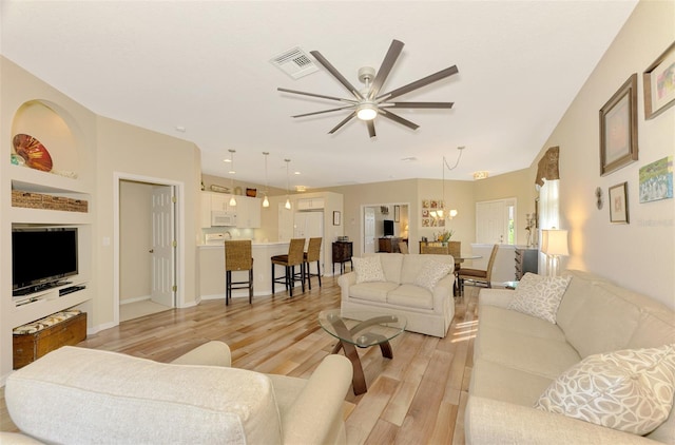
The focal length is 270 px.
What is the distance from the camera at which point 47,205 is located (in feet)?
8.93

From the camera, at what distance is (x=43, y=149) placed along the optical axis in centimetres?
287

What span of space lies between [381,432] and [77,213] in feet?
12.7

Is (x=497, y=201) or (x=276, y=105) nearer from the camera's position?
(x=276, y=105)

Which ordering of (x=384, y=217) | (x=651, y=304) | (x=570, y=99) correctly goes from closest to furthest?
(x=651, y=304) < (x=570, y=99) < (x=384, y=217)

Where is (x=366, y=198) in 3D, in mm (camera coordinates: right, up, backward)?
(867, 709, -7996)

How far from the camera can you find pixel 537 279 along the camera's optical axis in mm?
2582

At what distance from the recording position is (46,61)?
2352 mm

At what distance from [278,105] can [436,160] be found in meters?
3.66

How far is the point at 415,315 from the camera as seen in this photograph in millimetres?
3262

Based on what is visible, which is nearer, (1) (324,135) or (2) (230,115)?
(2) (230,115)

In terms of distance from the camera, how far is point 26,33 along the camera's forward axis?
2.01 m

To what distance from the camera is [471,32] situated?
197 cm

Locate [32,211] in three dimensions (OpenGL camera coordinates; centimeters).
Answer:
(-289, 10, -254)

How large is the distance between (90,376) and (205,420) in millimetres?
349

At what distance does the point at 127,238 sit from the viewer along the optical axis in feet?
15.4

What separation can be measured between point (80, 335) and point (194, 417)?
3.75 metres

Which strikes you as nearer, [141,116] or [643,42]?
[643,42]

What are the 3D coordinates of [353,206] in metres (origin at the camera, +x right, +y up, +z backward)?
(0.50, 0.50, -8.16)

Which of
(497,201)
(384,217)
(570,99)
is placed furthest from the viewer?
(384,217)

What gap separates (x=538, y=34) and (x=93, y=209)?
493 centimetres

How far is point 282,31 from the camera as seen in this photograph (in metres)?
1.96

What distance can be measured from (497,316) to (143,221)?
5.59 m
